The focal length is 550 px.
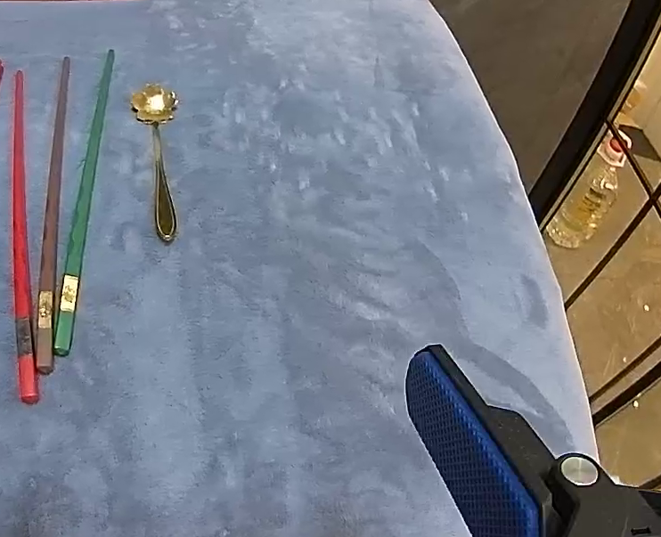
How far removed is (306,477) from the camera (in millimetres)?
221

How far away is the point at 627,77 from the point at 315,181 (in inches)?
41.48

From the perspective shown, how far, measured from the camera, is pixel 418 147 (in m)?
0.374

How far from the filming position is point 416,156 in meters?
0.367

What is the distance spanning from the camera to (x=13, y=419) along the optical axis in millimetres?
194

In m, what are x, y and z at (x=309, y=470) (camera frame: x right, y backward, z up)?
(-0.005, -0.223, -0.085)

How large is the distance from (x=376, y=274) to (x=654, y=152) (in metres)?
2.474

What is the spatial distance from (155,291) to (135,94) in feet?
0.479

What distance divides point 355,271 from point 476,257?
81 millimetres

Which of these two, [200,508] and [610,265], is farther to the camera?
[610,265]

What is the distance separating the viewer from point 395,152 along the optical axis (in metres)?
0.365

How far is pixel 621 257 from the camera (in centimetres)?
161.6

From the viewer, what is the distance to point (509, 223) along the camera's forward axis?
13.83 inches

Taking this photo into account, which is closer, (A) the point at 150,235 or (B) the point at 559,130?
(A) the point at 150,235

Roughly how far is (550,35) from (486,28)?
143 millimetres

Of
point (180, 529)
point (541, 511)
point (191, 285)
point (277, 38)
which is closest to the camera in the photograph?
point (541, 511)

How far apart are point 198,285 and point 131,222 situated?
0.051 m

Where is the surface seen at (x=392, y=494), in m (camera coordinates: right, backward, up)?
(0.031, -0.226, -0.098)

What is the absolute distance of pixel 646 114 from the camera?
6.944ft

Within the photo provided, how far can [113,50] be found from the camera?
1.161ft

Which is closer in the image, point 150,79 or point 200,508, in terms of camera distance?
point 200,508

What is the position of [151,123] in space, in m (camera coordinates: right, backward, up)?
(-0.108, -0.317, 0.089)

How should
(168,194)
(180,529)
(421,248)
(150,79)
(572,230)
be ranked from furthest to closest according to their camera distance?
(572,230) > (150,79) > (421,248) > (168,194) > (180,529)
